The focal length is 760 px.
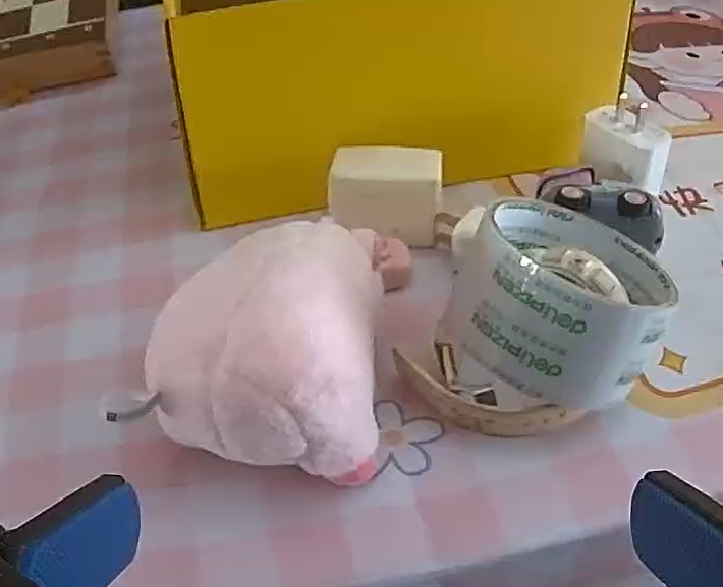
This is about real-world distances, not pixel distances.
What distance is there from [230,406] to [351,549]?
0.067m

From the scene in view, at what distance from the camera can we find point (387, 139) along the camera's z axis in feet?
1.248

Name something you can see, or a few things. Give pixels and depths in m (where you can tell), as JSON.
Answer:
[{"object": "tape roll", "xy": [558, 306], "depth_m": 0.248}, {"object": "counter", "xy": [29, 306], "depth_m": 0.351}, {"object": "yellow box", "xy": [395, 52], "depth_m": 0.349}, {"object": "flat woven ring", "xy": [487, 408]}, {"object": "cream block", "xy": [385, 189], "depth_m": 0.352}, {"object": "grey toy car", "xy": [614, 210], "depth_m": 0.330}]

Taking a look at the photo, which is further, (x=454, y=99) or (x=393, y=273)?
(x=454, y=99)

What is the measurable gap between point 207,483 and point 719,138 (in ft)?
1.247

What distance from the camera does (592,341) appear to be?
250 millimetres

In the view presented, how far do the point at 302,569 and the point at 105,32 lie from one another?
42.2 centimetres

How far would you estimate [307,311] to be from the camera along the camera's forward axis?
0.240 metres

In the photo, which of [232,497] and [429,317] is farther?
[429,317]

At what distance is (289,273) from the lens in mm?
251

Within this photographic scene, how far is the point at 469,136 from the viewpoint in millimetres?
393

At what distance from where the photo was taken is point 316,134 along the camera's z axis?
369 millimetres

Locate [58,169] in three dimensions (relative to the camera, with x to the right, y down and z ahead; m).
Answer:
(-0.190, -0.078, 0.447)

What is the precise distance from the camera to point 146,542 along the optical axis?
254mm

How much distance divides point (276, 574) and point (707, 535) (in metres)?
0.170

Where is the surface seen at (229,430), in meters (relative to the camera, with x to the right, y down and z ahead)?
(-0.042, 0.044, 0.237)

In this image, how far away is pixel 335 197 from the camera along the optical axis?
0.359m

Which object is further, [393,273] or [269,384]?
[393,273]
